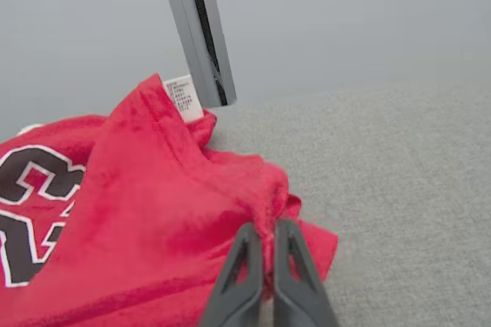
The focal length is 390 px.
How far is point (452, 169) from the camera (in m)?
0.23
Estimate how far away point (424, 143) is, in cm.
26.2
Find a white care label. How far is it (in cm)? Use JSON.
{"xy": [180, 88], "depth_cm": 27.8}
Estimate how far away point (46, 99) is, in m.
0.65
